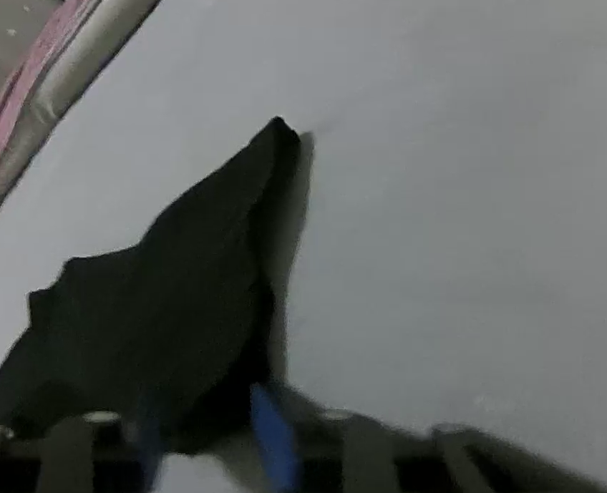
Question: How far into the scene is pixel [405, 303], counting from the camera?
[A] 81 millimeters
[B] 215 millimeters
[C] 352 millimeters
[D] 132 millimeters
Answer: [D]

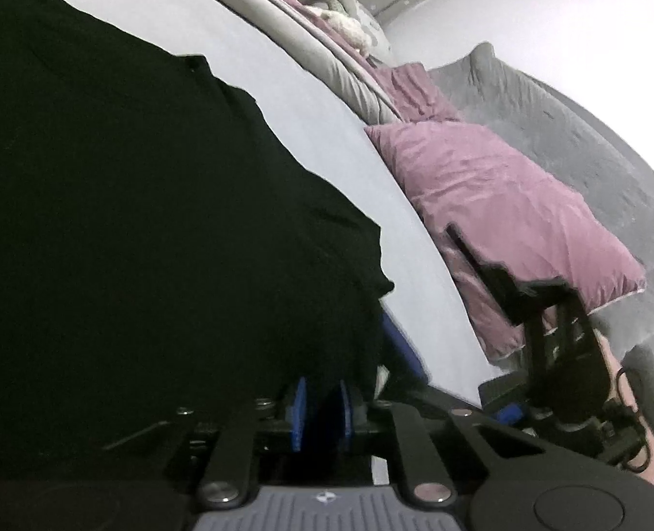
Question: How far into the scene is pixel [307, 69], counting from the camera?
[A] 361 millimeters
[B] 790 millimeters
Answer: [B]

